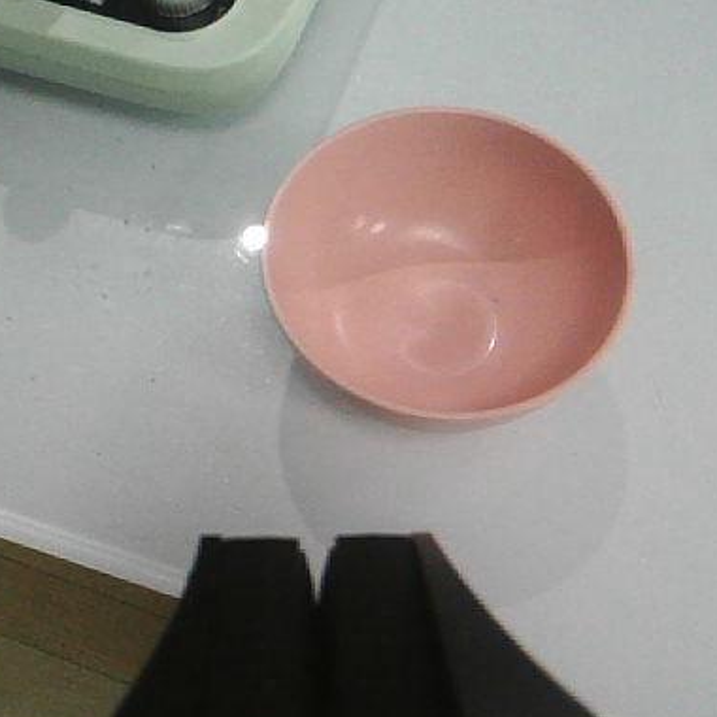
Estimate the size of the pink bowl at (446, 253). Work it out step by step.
True size ~ 13.2 cm
Edge pixels: (265, 264), (629, 264)
Size in the image = 629 - 265 = 364 px
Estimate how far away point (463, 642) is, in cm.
8.7
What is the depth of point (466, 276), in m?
0.389
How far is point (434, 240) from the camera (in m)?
0.393
